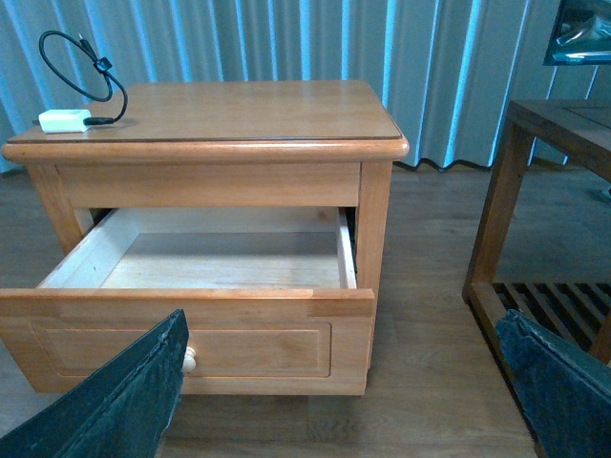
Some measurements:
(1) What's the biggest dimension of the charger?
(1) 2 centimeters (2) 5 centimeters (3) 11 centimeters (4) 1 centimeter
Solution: (2) 5 centimeters
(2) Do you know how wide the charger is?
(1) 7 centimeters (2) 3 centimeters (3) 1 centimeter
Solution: (2) 3 centimeters
